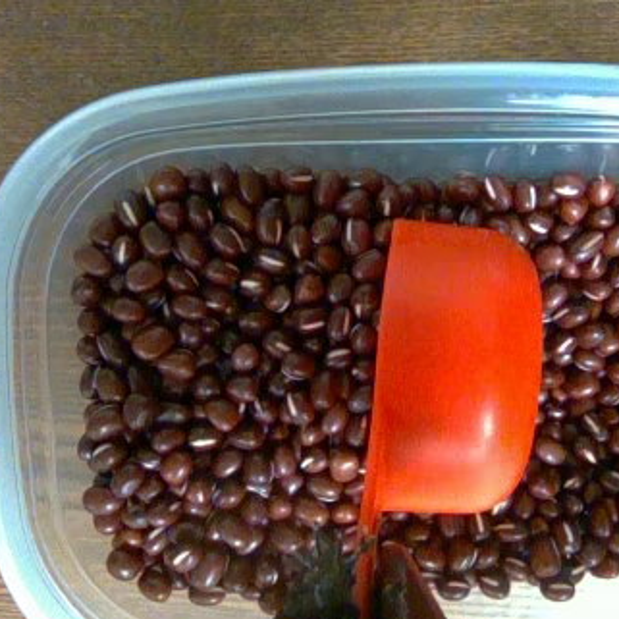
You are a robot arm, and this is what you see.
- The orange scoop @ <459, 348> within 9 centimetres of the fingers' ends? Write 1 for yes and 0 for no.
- 1
